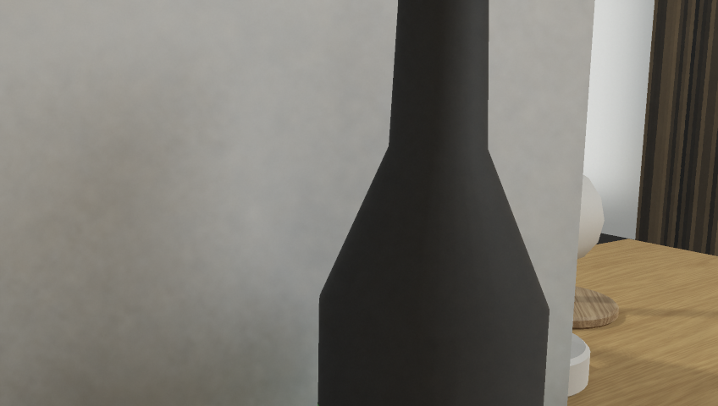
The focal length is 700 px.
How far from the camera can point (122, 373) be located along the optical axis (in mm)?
263

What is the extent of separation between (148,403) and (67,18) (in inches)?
5.70

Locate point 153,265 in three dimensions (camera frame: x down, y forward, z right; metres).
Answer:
(0.023, 0.261, -0.077)

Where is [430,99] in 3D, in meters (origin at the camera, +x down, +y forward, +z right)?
(-0.031, 0.209, 0.021)

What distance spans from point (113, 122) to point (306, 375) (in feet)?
0.42

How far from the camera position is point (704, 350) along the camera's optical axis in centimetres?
71.7

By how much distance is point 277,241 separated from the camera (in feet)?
0.91

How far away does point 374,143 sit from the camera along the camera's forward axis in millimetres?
286

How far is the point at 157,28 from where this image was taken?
249 mm

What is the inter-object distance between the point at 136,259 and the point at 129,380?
47 millimetres

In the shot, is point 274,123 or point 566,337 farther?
point 566,337

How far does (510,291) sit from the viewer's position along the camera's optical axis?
0.21 metres

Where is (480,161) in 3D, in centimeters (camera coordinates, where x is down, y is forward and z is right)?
(-1.3, 21.4, 3.7)

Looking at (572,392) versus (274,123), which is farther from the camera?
(572,392)

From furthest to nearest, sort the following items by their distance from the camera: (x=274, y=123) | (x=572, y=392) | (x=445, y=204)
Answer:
(x=572, y=392) → (x=274, y=123) → (x=445, y=204)

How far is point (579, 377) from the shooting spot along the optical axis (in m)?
0.60

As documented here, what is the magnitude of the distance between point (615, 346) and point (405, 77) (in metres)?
0.60

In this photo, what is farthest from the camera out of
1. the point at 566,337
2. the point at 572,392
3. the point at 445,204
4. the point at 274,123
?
the point at 572,392

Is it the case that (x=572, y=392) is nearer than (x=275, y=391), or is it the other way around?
(x=275, y=391)

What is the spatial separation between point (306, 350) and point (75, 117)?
0.419 feet

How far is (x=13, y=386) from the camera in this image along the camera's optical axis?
250 mm

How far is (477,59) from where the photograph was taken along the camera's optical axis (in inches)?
8.30
